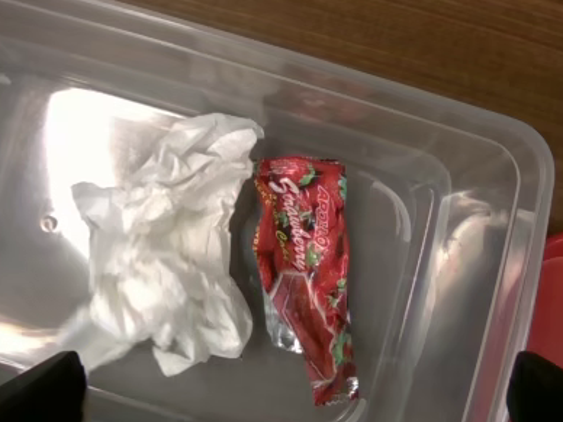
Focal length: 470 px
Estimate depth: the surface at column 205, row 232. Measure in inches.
9.6
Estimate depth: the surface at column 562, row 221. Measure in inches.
10.6
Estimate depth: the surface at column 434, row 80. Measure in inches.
10.9
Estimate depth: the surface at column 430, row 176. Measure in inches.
10.3
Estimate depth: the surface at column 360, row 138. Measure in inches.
9.4
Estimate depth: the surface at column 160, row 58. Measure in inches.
8.4
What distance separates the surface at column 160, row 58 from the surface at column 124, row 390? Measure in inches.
7.0
